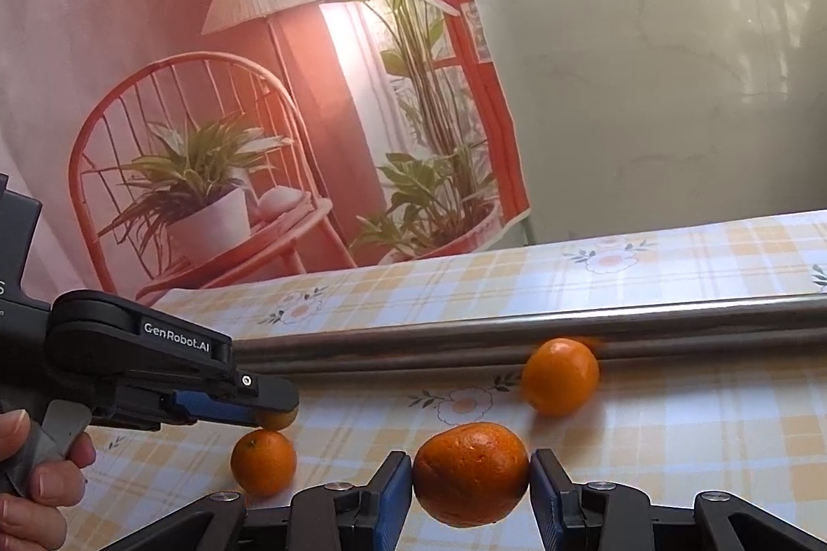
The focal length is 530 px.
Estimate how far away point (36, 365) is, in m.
0.172
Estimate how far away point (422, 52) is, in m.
0.932
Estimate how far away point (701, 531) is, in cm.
8.0
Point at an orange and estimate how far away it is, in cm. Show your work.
Pixel: (470, 475)
Edge pixels: (463, 424), (480, 525)
Size in the image = √((480 - 463)² + (525 - 424)²) = 102 px
Real size ≈ 2.8 cm
Depth = focal length · real size / size in the image = 530 · 2.8 / 102 = 14.5 cm
